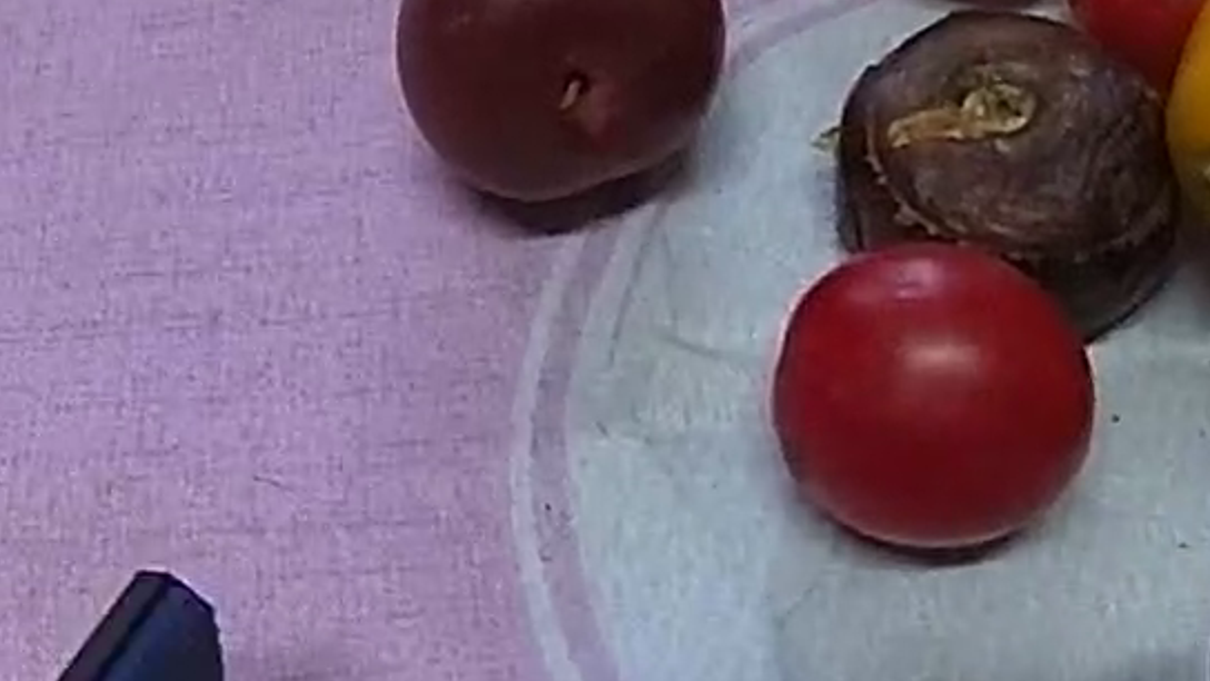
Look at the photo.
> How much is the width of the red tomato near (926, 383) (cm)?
Something like 3.2 centimeters.
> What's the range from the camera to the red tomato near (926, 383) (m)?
Depth: 0.128 meters.
